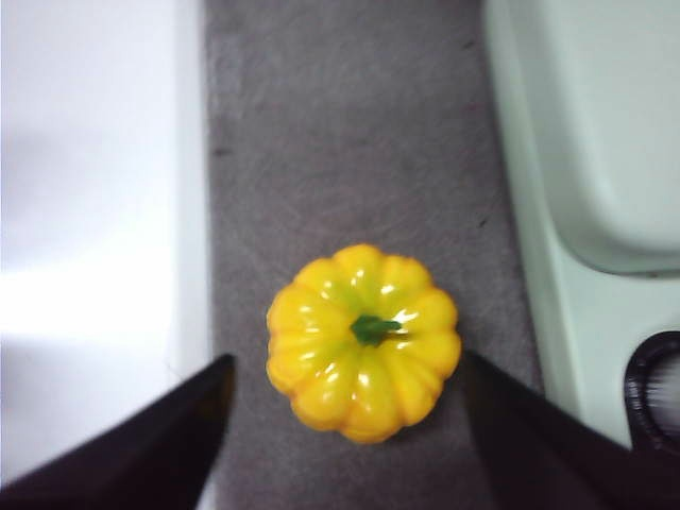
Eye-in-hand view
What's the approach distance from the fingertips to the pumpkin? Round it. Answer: About 0.05 m along the axis.
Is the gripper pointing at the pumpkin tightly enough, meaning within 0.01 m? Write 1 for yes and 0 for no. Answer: 0
